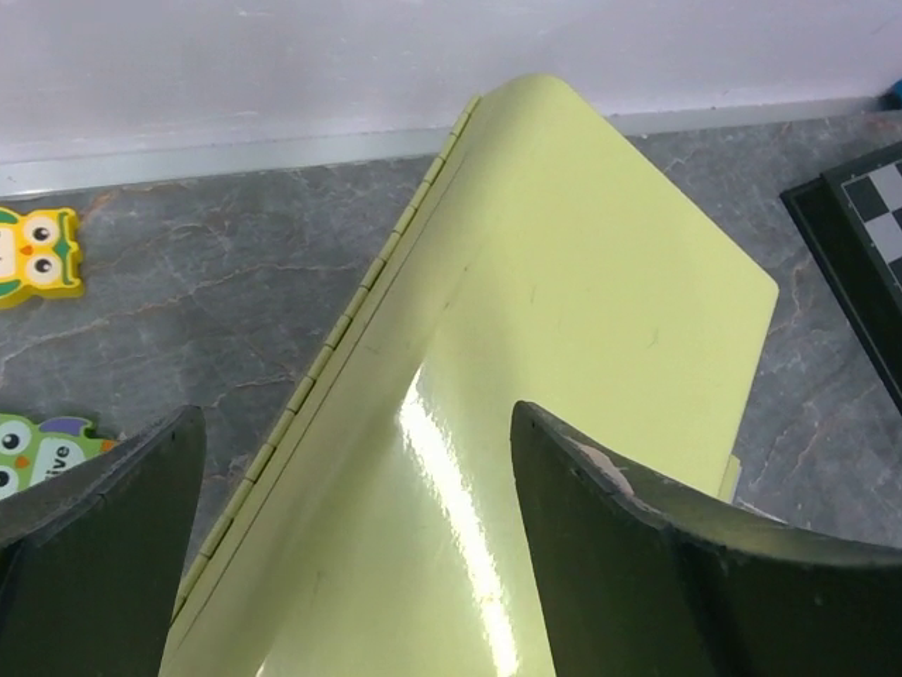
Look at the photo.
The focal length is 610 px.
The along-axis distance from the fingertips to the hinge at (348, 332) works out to 5 cm.
